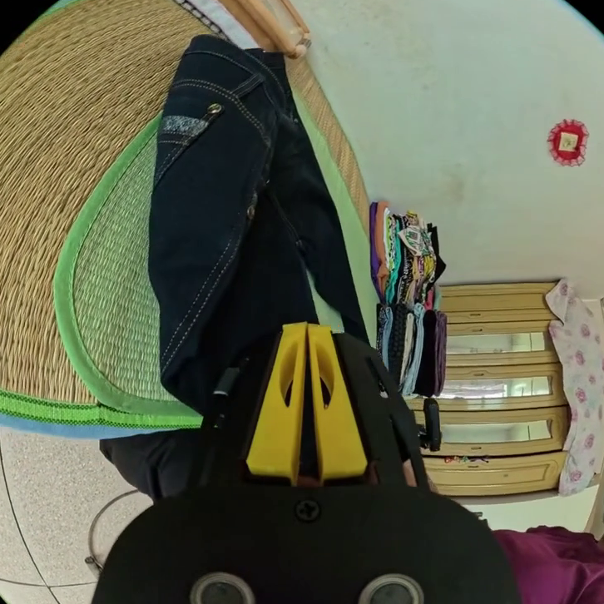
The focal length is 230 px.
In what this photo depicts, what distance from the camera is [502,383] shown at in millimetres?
1688

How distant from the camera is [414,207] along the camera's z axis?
1.397 metres

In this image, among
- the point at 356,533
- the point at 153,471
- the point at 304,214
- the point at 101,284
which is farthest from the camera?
the point at 304,214

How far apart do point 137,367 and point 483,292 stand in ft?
9.232

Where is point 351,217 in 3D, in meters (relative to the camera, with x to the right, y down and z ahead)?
(0.208, -0.364, 0.967)

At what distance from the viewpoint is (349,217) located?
0.932 meters

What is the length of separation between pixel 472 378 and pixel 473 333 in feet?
1.486

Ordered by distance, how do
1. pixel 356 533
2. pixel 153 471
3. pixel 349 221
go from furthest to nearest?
pixel 349 221
pixel 153 471
pixel 356 533

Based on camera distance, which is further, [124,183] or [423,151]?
[423,151]

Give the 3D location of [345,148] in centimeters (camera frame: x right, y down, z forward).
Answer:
(19.6, -72.8, 97.9)

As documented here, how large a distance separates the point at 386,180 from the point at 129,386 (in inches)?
58.26

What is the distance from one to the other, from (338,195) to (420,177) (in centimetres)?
71.7

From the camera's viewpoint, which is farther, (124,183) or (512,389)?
(512,389)

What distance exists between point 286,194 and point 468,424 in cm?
247.5

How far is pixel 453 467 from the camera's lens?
1.546 metres

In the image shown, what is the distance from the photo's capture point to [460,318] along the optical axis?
2.088m

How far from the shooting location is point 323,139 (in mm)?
731

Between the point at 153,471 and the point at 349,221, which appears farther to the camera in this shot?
the point at 349,221

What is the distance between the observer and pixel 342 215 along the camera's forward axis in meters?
0.857

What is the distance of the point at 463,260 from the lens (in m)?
1.839

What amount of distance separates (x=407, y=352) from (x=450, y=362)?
124.4 cm

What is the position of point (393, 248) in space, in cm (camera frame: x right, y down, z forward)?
(51.0, -31.3, 126.2)

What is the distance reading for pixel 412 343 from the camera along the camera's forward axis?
1.221 m
